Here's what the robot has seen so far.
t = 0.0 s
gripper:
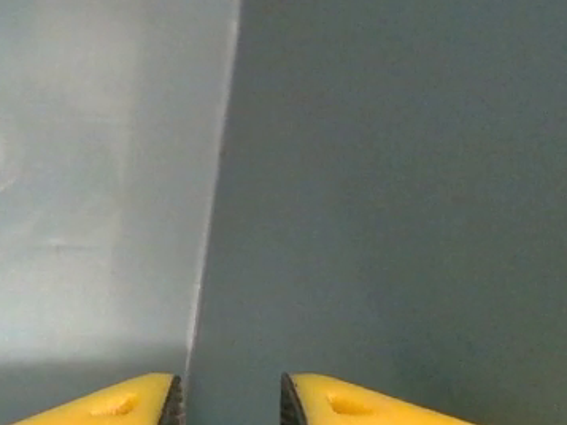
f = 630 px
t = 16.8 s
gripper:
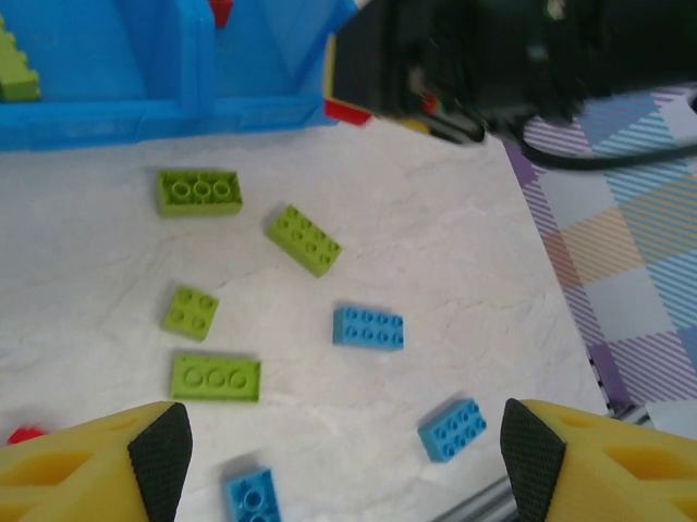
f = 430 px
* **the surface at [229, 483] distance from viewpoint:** 283 mm
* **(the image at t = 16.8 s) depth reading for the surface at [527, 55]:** 172 mm
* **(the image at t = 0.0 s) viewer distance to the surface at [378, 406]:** 79 mm
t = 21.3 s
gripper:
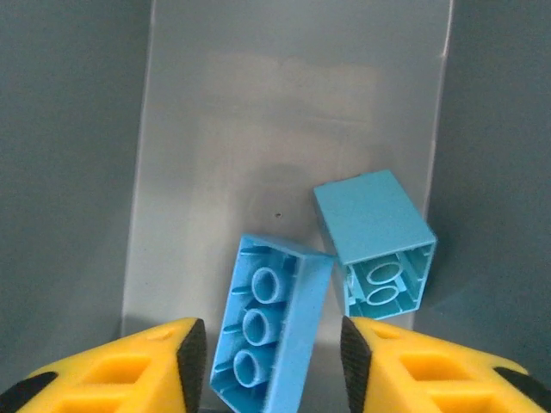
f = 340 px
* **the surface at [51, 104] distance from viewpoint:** 95 mm
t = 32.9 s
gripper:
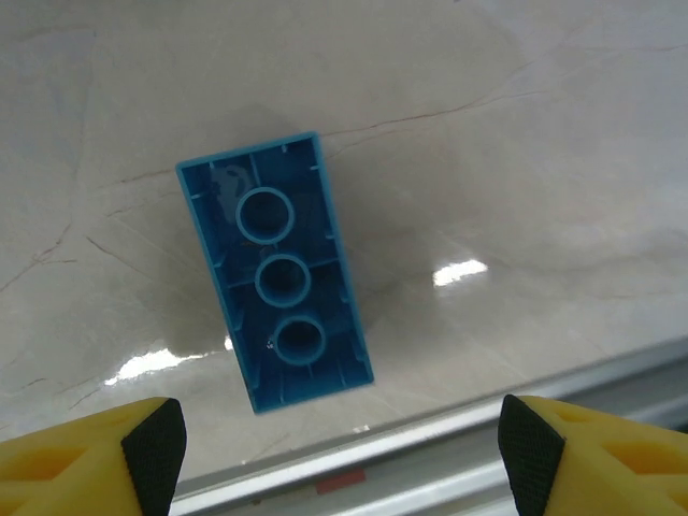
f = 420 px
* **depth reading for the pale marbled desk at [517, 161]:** 122 mm
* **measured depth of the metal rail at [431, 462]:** 146 mm
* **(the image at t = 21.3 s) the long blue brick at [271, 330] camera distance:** 123 mm
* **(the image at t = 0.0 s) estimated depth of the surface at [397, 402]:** 79 mm
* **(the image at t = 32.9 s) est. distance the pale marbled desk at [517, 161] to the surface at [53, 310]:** 138 mm
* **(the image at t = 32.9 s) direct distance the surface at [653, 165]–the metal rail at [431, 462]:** 120 mm
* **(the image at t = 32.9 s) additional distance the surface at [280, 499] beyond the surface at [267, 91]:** 34 mm
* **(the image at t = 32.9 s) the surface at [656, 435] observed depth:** 68 mm
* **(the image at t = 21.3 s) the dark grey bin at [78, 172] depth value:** 110 mm
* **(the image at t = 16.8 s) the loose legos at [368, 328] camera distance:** 380 mm
